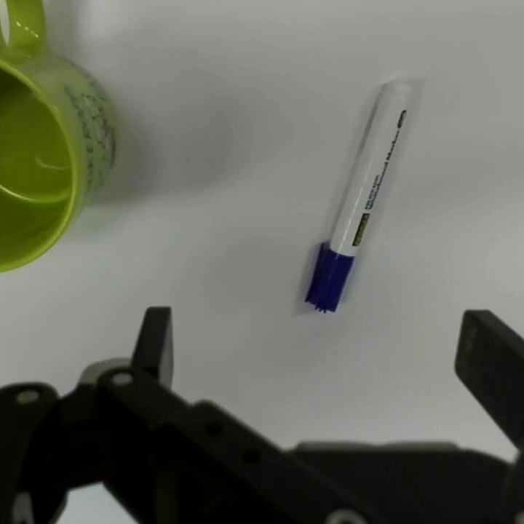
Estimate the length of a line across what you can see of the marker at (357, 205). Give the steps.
True size ≈ 13.2 cm
Edges: (319, 310), (403, 81)
Apparent size = √((403 - 319)² + (310 - 81)²) = 244 px
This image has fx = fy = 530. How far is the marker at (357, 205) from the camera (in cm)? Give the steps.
Distance = focal length × true size / apparent size = 530 × 13.2 / 244 = 28.7 cm
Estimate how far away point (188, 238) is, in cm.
31.3
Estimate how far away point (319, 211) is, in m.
0.307
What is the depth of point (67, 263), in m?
0.318
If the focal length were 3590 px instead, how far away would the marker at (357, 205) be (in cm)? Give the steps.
Distance = focal length × true size / apparent size = 3590 × 13.2 / 244 = 194.2 cm
